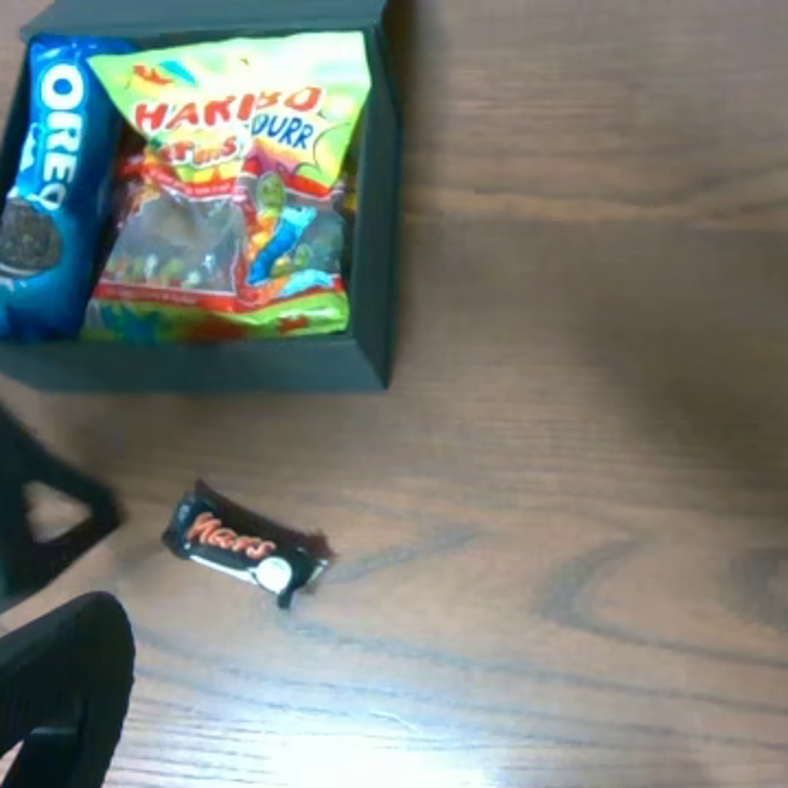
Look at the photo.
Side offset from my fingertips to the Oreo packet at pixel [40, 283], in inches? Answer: Left by 8.0 inches
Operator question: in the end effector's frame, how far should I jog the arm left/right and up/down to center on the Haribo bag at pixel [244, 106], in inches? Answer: Left by 4.5 inches, up by 2.1 inches
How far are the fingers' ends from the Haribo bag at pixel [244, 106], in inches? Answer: About 13.1 inches
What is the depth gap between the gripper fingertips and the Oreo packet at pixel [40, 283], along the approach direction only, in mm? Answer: About 250 millimeters
